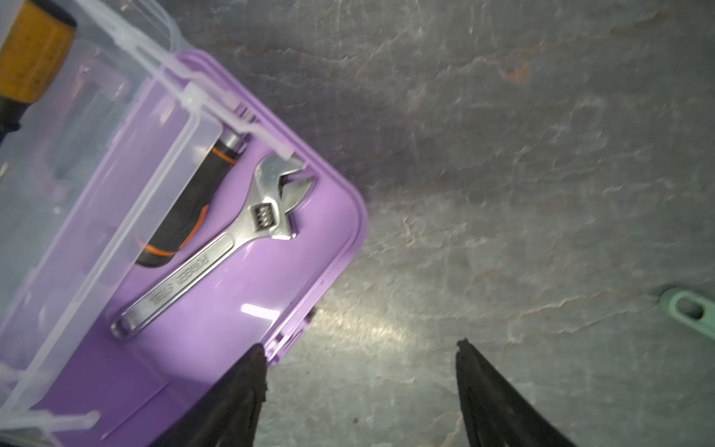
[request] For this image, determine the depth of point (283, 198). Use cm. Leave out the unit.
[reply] 20.0
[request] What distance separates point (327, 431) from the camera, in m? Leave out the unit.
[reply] 0.228
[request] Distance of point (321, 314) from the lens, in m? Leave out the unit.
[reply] 0.219
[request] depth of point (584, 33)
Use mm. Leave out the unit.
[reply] 185
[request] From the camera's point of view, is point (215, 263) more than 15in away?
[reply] Nope
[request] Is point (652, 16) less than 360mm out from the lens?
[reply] Yep
